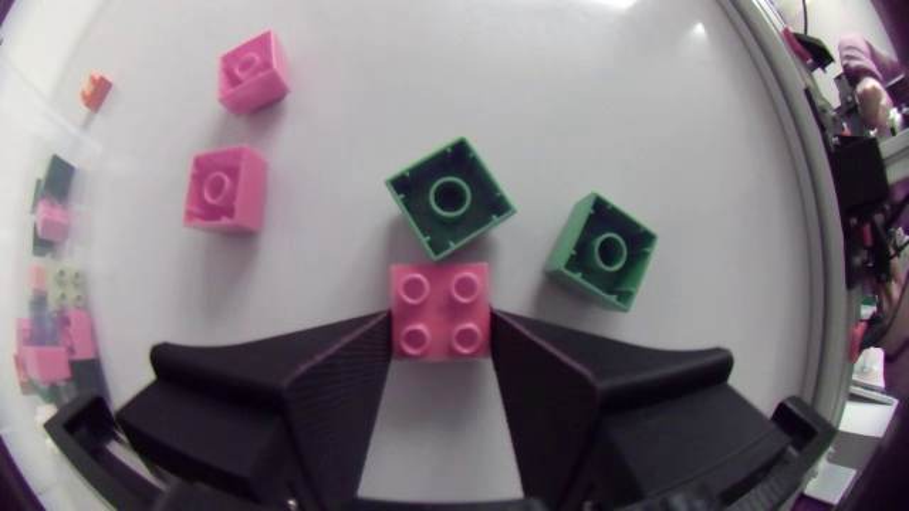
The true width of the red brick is 0.031 metres.
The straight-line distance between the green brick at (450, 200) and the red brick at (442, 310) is 0.038 metres.
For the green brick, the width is 0.032 metres.
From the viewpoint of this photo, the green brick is 0.112 metres away.
